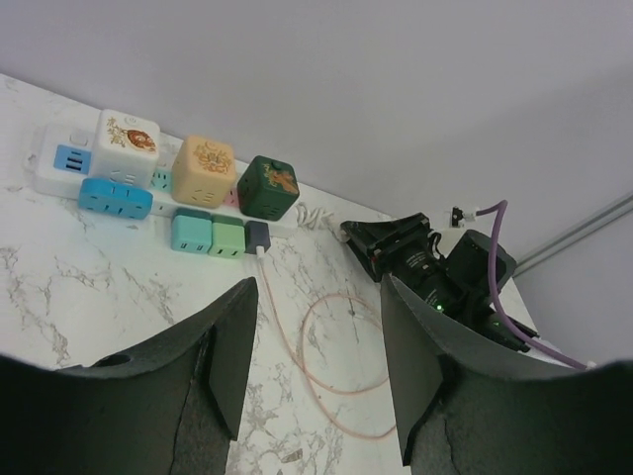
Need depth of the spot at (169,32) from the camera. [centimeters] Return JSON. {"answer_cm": 42.9}
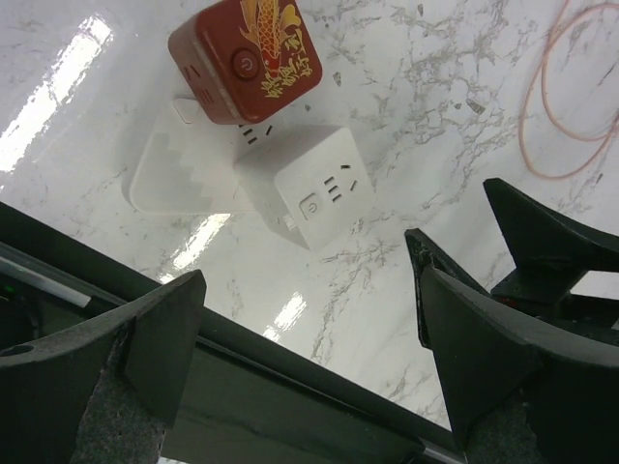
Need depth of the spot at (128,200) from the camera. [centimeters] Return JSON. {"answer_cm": 27.3}
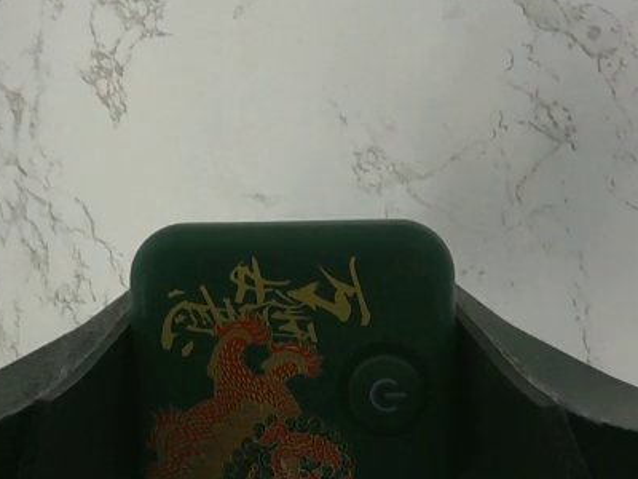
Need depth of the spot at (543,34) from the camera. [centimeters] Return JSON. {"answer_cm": 21.4}
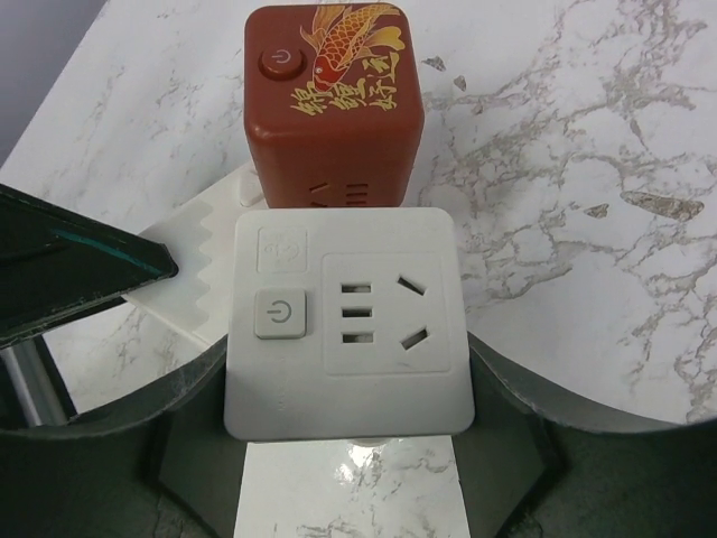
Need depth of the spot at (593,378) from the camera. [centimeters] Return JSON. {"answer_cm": 16.4}
